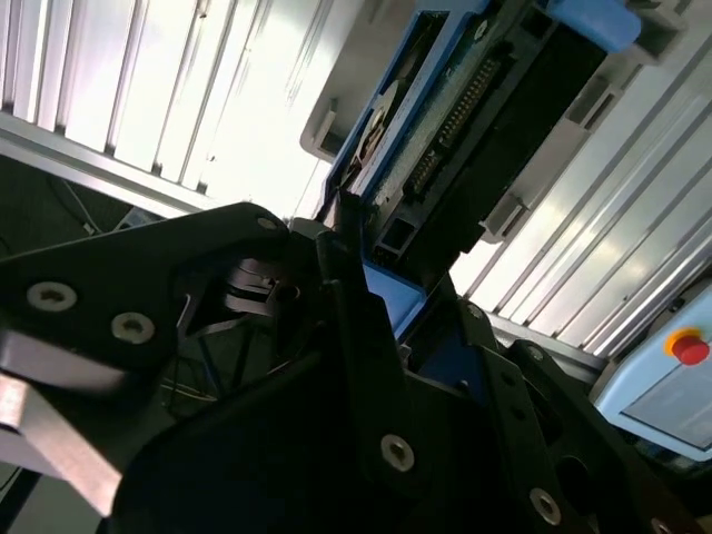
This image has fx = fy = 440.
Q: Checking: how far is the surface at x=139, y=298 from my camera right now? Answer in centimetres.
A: 7.5 centimeters
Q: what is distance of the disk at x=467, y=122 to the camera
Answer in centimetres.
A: 11.9 centimeters
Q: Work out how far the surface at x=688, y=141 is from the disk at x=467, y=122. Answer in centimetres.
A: 37.5 centimeters
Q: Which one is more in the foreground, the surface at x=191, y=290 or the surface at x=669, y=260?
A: the surface at x=191, y=290
